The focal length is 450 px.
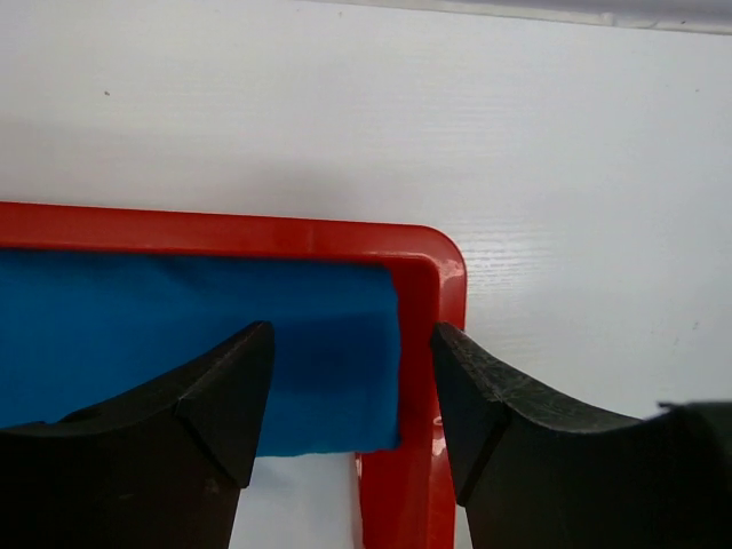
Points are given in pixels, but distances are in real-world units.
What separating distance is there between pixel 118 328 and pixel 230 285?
1.73 inches

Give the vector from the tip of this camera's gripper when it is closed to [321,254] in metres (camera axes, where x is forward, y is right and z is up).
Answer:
(0.012, -0.011, 0.026)

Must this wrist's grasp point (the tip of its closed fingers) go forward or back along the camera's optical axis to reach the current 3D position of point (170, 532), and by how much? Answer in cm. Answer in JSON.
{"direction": "back", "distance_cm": 7.3}

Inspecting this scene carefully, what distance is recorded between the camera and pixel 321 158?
0.775 feet

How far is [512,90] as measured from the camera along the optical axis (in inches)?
10.35

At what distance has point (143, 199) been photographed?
216 mm

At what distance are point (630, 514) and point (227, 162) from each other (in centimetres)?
22.2

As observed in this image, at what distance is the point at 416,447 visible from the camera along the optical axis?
0.19 metres

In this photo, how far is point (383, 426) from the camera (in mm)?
185

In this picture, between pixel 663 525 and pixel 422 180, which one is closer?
pixel 663 525

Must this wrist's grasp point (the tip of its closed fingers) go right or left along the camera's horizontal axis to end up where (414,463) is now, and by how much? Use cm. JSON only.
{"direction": "right", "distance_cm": 2.5}

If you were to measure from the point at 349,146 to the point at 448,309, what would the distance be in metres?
0.11

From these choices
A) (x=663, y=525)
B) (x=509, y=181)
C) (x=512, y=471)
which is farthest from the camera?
(x=509, y=181)

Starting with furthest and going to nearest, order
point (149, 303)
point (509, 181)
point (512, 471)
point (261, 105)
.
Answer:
point (509, 181) → point (261, 105) → point (149, 303) → point (512, 471)

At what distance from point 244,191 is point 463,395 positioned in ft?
0.55

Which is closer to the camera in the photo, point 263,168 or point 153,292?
point 153,292

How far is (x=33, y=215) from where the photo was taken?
0.464 ft

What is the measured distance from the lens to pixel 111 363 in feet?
0.55

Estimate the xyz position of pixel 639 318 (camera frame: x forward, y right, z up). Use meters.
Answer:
(0.290, 0.177, -0.025)

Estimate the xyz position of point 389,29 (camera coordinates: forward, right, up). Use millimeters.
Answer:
(244, 11, 138)

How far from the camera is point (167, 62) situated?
0.711 ft

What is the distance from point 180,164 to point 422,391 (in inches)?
6.24

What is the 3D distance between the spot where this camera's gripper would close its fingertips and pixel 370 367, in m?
0.04

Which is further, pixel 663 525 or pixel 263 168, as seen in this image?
pixel 263 168

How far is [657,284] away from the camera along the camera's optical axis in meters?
0.29

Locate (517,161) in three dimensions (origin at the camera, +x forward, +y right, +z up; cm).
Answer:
(26.5, 8.8, 7.1)

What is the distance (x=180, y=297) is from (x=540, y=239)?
0.20m
